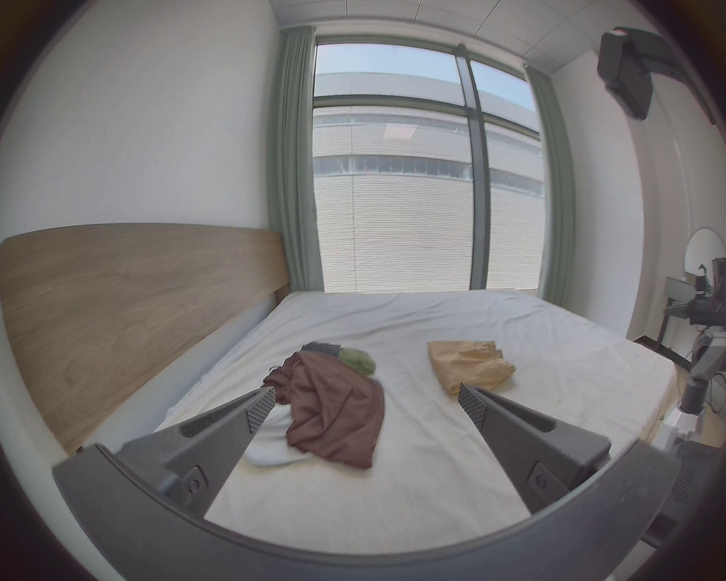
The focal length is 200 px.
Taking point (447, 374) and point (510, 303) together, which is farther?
point (510, 303)

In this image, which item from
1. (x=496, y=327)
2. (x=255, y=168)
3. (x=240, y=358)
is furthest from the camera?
(x=255, y=168)

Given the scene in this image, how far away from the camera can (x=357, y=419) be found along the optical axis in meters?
0.382

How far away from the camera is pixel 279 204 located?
1.288 metres

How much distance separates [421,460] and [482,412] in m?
0.358

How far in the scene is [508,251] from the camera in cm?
150.4

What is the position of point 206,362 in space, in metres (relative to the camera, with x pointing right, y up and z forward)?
(-0.552, -0.254, 0.555)

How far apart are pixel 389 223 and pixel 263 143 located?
114.0 cm

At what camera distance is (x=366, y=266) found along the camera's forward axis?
1.577 metres

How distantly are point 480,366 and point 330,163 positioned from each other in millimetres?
1651

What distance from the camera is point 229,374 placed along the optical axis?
19.80 inches

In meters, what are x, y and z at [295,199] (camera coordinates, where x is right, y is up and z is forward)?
(-0.478, 0.650, 1.281)

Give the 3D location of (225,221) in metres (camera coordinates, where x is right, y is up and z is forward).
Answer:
(-0.662, 0.334, 0.797)

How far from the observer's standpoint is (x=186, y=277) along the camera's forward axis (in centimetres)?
49.8

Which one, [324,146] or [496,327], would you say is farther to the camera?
[324,146]

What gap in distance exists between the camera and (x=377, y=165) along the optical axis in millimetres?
1415

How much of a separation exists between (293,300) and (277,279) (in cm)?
17.9

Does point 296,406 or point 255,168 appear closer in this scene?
point 296,406

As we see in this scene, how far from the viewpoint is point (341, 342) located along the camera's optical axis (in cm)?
74.6

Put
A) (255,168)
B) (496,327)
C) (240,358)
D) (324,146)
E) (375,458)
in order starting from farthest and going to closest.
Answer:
(324,146), (255,168), (496,327), (240,358), (375,458)

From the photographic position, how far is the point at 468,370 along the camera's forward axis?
0.492 m

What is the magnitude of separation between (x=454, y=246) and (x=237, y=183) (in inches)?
65.06

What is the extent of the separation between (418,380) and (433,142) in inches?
71.03
